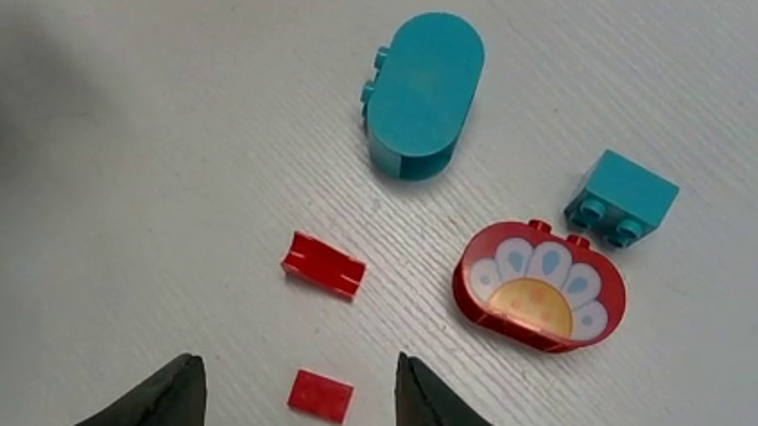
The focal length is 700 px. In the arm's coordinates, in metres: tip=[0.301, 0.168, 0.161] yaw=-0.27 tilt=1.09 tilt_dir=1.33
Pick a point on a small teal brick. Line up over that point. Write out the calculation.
Small teal brick: pixel (624, 199)
Spot straight below the gripper: (331, 406)
Error right in the image: about 0.113 m
Error up in the image: about 0.077 m
Image right, in the arm's axes = (cos(yaw), sin(yaw)) = (cos(-0.27), sin(-0.27)) = (0.964, -0.267)
Image up, in the arm's axes = (-sin(yaw), cos(yaw)) = (0.267, 0.964)
Move = error right * image right + error up * image up = 0.113 * (0.964, -0.267) + 0.077 * (0.267, 0.964) = (0.129, 0.044) m
New position = tip + move = (0.301, 0.168) + (0.129, 0.044) = (0.430, 0.212) m
Length of the move = sqrt(0.129^2 + 0.044^2) = 0.136 m
Already lined up (within 0.02 m)? 0.136 >= 0.02, so no
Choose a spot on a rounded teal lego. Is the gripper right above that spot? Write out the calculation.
Rounded teal lego: pixel (418, 97)
Spot straight below the gripper: (331, 406)
Error right in the image: about 0.035 m
Error up in the image: about 0.120 m
Image right, in the arm's axes = (cos(yaw), sin(yaw)) = (cos(-0.27), sin(-0.27)) = (0.964, -0.267)
Image up, in the arm's axes = (-sin(yaw), cos(yaw)) = (0.267, 0.964)
Move = error right * image right + error up * image up = 0.035 * (0.964, -0.267) + 0.120 * (0.267, 0.964) = (0.066, 0.106) m
New position = tip + move = (0.301, 0.168) + (0.066, 0.106) = (0.367, 0.274) m
Length of the move = sqrt(0.066^2 + 0.106^2) = 0.125 m
Lined up (within 0.02 m)? 0.125 >= 0.02, so no
